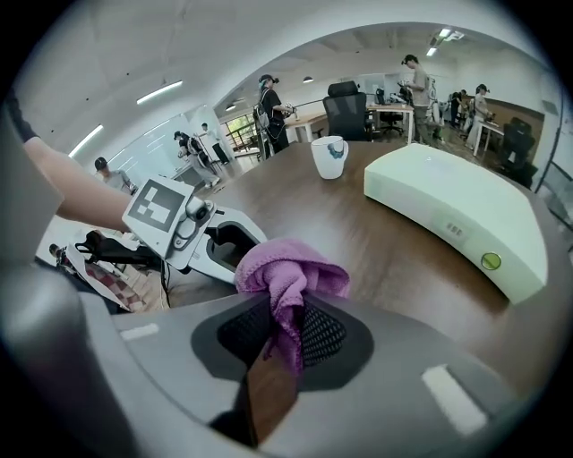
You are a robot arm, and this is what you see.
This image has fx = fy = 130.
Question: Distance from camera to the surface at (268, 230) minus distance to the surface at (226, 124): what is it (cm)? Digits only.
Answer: -394.8

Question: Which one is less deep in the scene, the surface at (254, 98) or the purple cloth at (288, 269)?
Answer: purple cloth at (288, 269)

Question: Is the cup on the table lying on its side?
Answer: No, the cup is standing upright.

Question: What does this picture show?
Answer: A gripper holds a purple cloth over a brown table with a white cup and a pale curved device on it, while several people stand at other tables in a bright room behind.

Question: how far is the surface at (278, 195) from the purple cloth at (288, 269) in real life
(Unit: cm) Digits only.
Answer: 27.8

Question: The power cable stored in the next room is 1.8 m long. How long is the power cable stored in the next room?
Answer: 1.8 m

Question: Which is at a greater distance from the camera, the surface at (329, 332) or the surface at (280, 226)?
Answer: surface at (280, 226)

